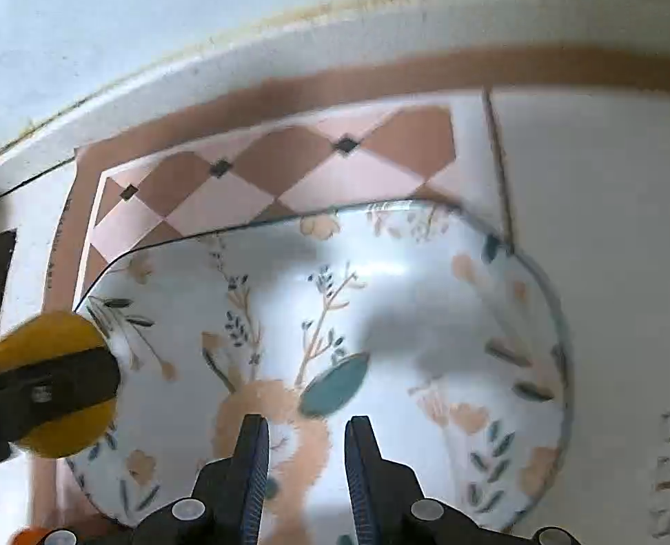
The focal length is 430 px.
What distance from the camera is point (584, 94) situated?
187 mm

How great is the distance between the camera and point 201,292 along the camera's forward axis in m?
0.209

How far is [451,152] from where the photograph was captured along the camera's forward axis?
0.662 ft

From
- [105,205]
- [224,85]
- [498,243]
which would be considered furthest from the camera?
[105,205]

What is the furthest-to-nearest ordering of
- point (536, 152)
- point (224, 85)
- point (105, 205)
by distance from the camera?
1. point (105, 205)
2. point (224, 85)
3. point (536, 152)

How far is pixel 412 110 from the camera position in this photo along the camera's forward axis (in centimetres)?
21.7

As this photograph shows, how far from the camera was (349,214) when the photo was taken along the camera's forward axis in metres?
0.181

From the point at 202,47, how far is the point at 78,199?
16.3 cm

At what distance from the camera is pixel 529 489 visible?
0.137m

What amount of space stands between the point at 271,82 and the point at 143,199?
0.116 meters

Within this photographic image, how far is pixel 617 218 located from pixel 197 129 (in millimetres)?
254

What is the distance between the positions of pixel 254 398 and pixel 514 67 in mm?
224

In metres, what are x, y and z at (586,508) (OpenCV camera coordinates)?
(0.107, 0.093, 0.133)

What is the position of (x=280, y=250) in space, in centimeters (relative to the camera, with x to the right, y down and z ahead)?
(-2.4, -1.0, 19.1)

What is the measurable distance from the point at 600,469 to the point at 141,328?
241mm

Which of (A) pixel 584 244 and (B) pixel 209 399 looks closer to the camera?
(A) pixel 584 244

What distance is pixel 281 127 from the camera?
0.794 feet

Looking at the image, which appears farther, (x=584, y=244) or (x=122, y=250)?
(x=122, y=250)

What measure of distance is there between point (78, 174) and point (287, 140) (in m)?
0.200

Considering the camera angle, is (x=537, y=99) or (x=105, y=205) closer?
(x=537, y=99)

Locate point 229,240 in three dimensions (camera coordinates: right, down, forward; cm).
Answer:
(-4.9, -1.6, 19.6)

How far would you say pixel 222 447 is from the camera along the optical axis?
0.186 m

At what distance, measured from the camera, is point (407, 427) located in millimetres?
163
